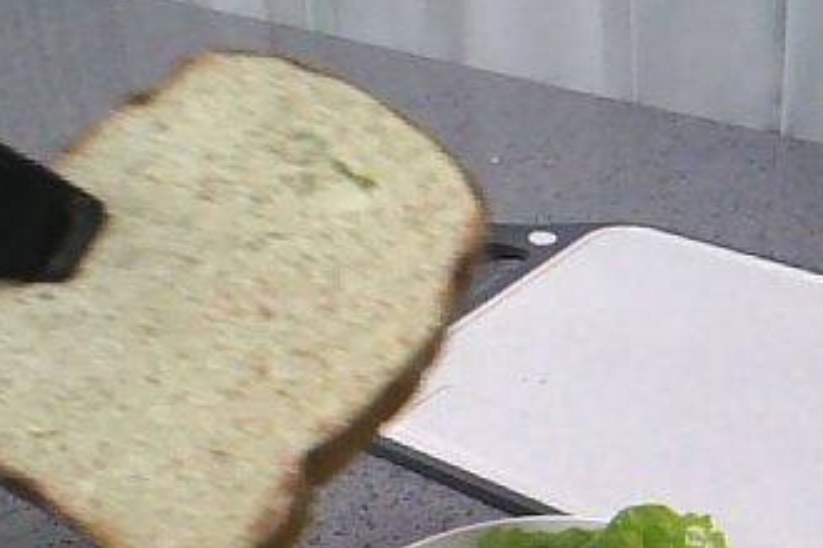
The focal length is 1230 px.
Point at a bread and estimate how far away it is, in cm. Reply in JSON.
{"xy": [263, 294], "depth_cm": 29.3}
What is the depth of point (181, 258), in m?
0.298
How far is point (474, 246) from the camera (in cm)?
30.8
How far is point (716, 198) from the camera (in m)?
0.744
